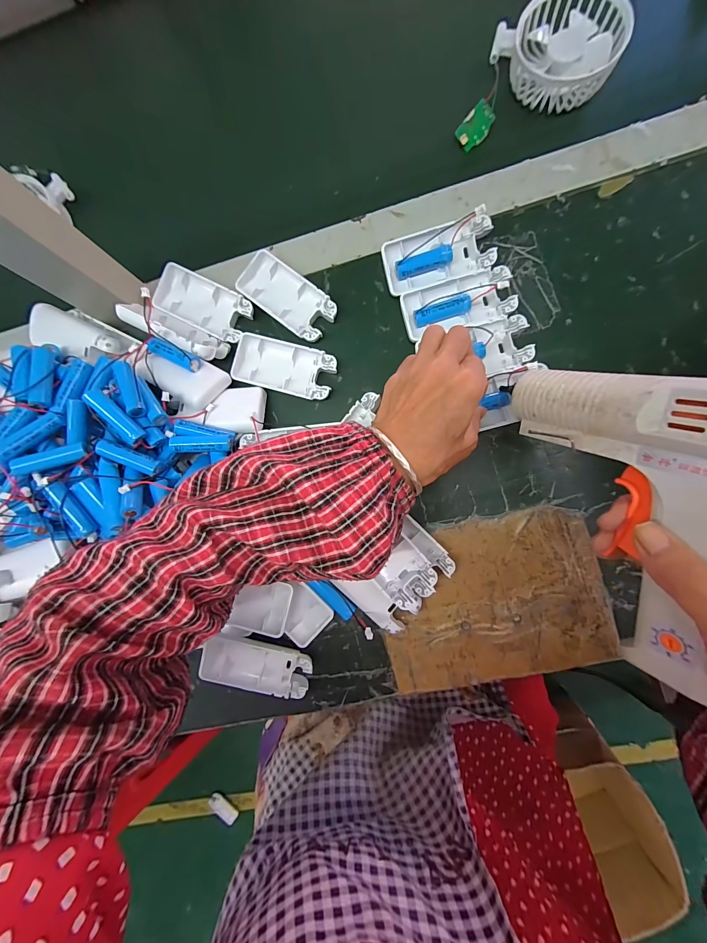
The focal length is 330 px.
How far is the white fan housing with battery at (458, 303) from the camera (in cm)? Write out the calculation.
Endpoints: (401, 311), (512, 277)
Physical span ~ 10.3 cm
Span in pixels = sqrt((512 - 401)**2 + (311 - 277)**2) = 116 px
Depth = focal length * physical span / span in pixels = 330 * 10.3 / 116 = 29.3 cm
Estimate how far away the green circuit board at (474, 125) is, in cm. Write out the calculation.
Endpoints: (492, 106), (460, 146)
Physical span ~ 4.6 cm
Span in pixels = sqrt((492 - 460)**2 + (146 - 106)**2) = 51 px
Depth = focal length * physical span / span in pixels = 330 * 4.6 / 51 = 29.8 cm
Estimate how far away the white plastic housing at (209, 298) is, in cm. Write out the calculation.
Endpoints: (162, 273), (252, 318)
Physical span ~ 9.6 cm
Span in pixels = sqrt((252 - 162)**2 + (318 - 273)**2) = 101 px
Depth = focal length * physical span / span in pixels = 330 * 9.6 / 101 = 31.4 cm
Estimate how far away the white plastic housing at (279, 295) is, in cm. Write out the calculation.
Endpoints: (250, 260), (332, 322)
Physical span ~ 9.7 cm
Span in pixels = sqrt((332 - 250)**2 + (322 - 260)**2) = 103 px
Depth = focal length * physical span / span in pixels = 330 * 9.7 / 103 = 31.1 cm
